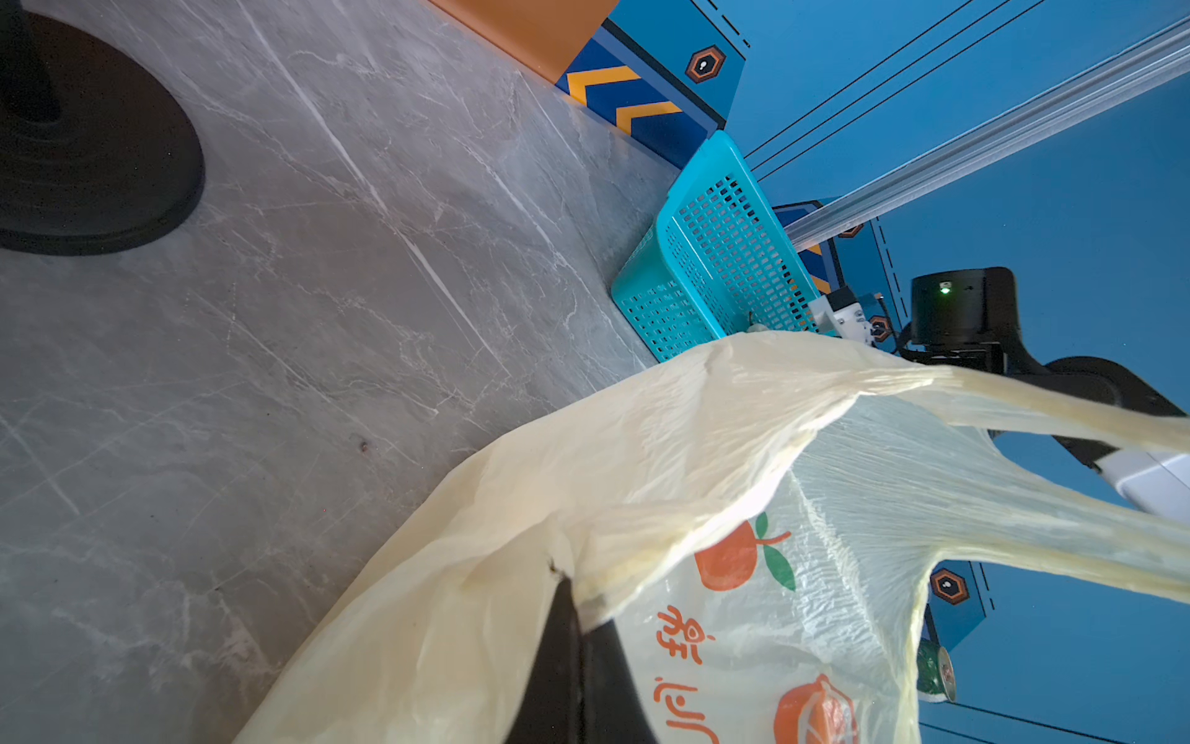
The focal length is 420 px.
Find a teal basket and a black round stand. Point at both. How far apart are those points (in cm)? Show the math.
Teal basket: pixel (713, 274), depth ≈ 60.2 cm
Black round stand: pixel (101, 153), depth ≈ 20.8 cm
Offset in the image plane ≈ 42.9 cm
Depth offset = 60.2 - 20.8 = 39.4 cm
Straight-line distance = sqrt(offset in the image plane^2 + depth offset^2) = sqrt(42.9^2 + 39.4^2) = 58.2 cm
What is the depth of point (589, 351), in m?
0.41
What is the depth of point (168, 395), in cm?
21.3
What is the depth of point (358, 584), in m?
0.24
